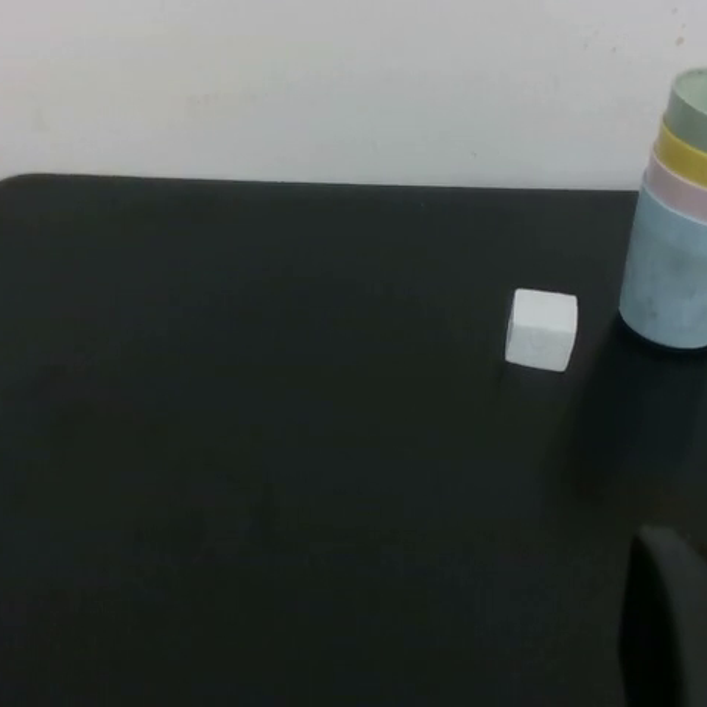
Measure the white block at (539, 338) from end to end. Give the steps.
Actual size ≈ 4.3 cm
Edge pixels: (535, 368), (548, 292)
Size in the image = √((548 - 535)² + (368 - 292)²) = 77 px
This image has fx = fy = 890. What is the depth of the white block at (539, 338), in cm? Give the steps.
Distance from the camera = focal length · actual size / size in the image = 890 · 4.3 / 77 = 49.7 cm
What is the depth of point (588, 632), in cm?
36.1
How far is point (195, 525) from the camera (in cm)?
38.7
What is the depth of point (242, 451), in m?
0.424
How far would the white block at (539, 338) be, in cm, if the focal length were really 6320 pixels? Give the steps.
Distance from the camera = focal length · actual size / size in the image = 6320 · 4.3 / 77 = 352.9 cm
